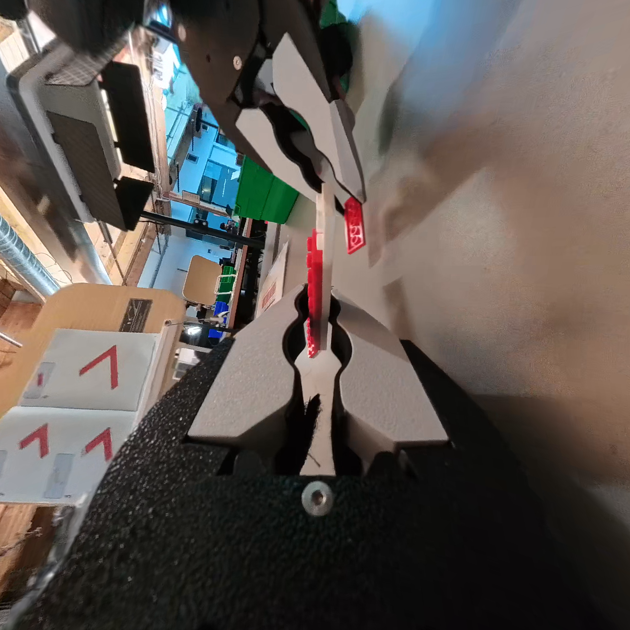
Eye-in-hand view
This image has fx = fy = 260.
Say which is nearer to the lens: the spot at pixel (47, 207) or the spot at pixel (481, 86).
The spot at pixel (481, 86)
The spot at pixel (564, 213) or the spot at pixel (84, 231), farther from camera?
The spot at pixel (84, 231)
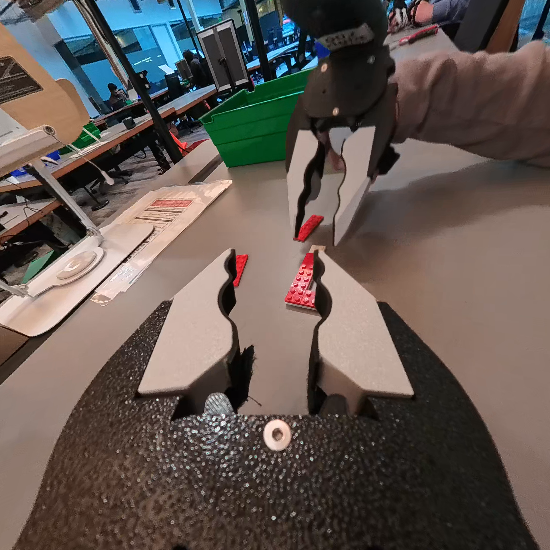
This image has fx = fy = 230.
Say which is nearer to the lens: the spot at pixel (80, 178) or the spot at pixel (538, 398).
The spot at pixel (538, 398)
The spot at pixel (81, 193) or the spot at pixel (316, 408), farther from camera?
The spot at pixel (81, 193)
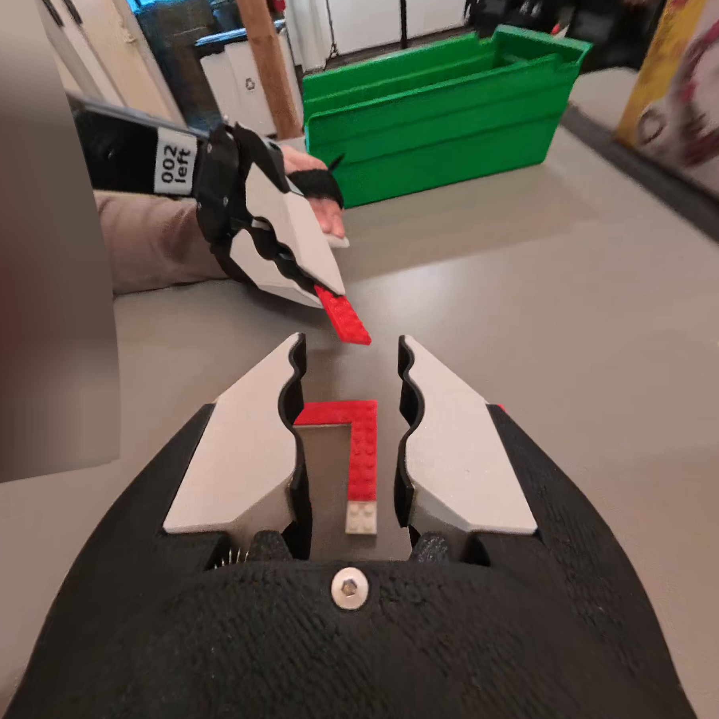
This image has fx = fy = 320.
Say which is nearer to the lens: the spot at pixel (258, 480) or the spot at pixel (592, 40).
The spot at pixel (258, 480)
The spot at pixel (143, 704) or the spot at pixel (213, 173), farther from camera?
The spot at pixel (213, 173)
